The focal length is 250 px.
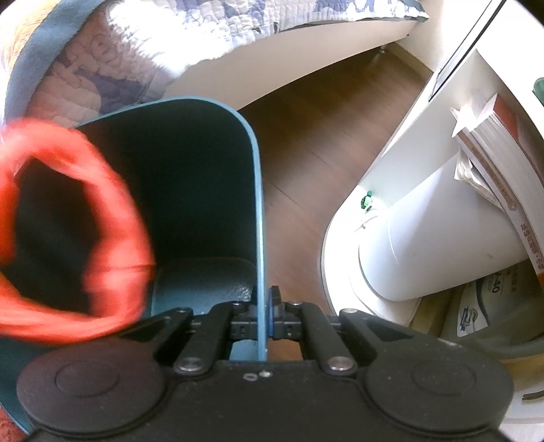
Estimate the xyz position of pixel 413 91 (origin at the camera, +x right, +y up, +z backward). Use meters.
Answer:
(0.526, 0.495, -0.691)

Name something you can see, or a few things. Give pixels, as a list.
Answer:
- teal bin (204,190)

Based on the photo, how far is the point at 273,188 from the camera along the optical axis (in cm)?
39.9

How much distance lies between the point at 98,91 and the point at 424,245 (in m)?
0.33

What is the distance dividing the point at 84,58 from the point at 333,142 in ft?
1.48

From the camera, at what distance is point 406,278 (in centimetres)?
29.2

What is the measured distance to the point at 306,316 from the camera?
0.288ft

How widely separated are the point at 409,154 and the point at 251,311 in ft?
1.17

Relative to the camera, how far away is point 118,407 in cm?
3.4

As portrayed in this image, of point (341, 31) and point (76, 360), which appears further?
point (341, 31)

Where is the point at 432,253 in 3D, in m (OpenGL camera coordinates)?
(0.186, -0.026, -0.237)

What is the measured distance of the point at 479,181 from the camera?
0.456 ft

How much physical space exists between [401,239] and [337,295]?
126 millimetres

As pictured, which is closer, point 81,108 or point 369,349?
point 369,349

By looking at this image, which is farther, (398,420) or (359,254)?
(359,254)

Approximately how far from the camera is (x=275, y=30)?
17.4 centimetres

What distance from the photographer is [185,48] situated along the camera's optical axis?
0.10m

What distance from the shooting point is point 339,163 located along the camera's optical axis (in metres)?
0.45
